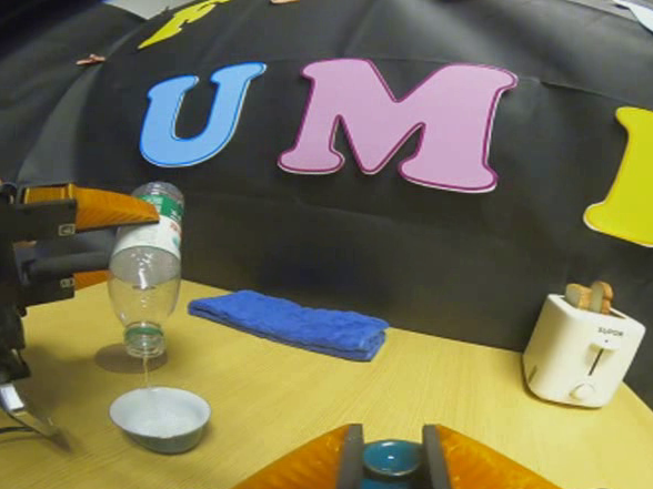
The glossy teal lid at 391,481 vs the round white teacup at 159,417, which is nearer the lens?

the glossy teal lid

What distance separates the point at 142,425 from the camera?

24 centimeters

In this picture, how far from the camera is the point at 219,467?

23 centimeters

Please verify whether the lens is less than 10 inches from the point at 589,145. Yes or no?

no

